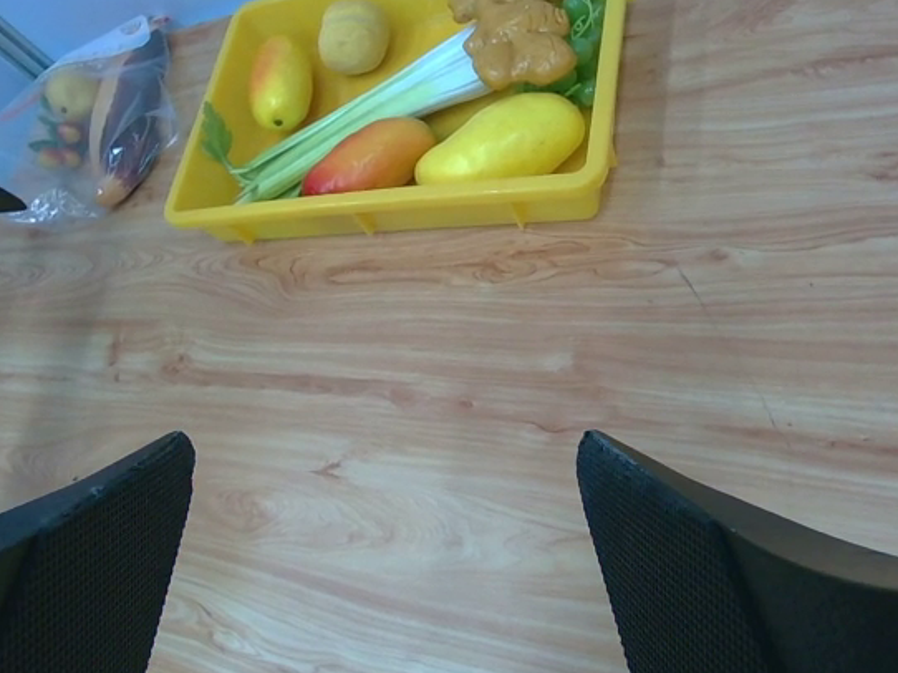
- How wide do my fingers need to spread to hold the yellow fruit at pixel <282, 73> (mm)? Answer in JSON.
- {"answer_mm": 55}
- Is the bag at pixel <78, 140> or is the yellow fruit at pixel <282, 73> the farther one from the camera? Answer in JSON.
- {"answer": "bag"}
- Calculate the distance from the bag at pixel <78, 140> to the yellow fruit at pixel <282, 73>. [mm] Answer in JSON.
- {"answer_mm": 323}
